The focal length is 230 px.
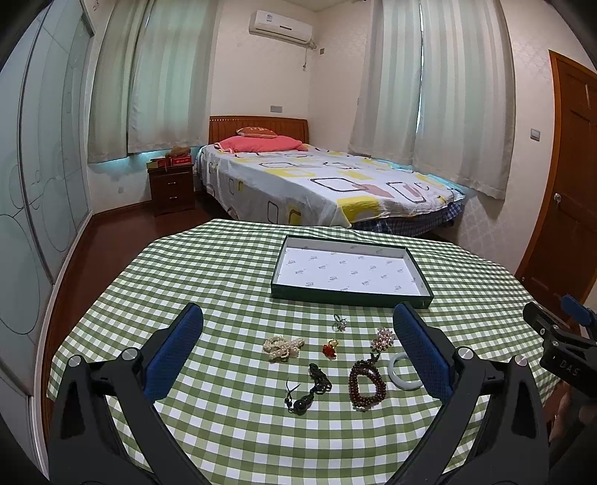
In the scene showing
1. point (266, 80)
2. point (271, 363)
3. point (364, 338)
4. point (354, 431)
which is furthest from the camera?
point (266, 80)

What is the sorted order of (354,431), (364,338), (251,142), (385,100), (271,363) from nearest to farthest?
(354,431) < (271,363) < (364,338) < (385,100) < (251,142)

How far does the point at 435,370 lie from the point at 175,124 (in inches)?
102.30

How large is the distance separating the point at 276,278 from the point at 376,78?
7.560ft

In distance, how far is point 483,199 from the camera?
138.0cm

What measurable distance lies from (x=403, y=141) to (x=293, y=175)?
1308mm

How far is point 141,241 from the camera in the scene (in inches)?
59.72

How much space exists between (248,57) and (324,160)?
1.760 m

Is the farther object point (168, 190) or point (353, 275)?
point (168, 190)

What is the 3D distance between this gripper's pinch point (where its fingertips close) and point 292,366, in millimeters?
223

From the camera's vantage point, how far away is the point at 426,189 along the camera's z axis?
1.356 meters

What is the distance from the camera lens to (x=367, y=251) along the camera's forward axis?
58.9 cm

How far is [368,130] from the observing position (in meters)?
2.086

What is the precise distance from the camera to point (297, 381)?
27.4 centimetres

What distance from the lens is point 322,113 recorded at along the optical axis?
8.674 ft

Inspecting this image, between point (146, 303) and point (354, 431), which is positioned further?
point (146, 303)

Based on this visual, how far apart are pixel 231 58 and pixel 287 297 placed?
9.142 feet

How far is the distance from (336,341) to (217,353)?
18.7 centimetres

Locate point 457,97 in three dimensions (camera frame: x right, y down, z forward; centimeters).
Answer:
(125.3, -112.7, 122.8)

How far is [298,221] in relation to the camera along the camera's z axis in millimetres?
954

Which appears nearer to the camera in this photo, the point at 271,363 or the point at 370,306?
the point at 271,363

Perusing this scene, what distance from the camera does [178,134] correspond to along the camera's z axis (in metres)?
1.984

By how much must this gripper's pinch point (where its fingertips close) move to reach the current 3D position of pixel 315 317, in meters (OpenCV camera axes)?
(0.029, 0.101, 0.262)

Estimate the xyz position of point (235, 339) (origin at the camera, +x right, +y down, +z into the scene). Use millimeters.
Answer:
(-100, 157, 333)

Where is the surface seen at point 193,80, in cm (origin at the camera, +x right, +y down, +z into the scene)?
(-109.9, -166.1, 177.9)

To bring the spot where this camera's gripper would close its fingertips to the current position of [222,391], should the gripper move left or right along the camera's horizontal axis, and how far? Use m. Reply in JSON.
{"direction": "left", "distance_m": 0.102}

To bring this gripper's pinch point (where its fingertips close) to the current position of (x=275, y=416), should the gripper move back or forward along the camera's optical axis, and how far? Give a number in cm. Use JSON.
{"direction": "forward", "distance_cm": 9.2}
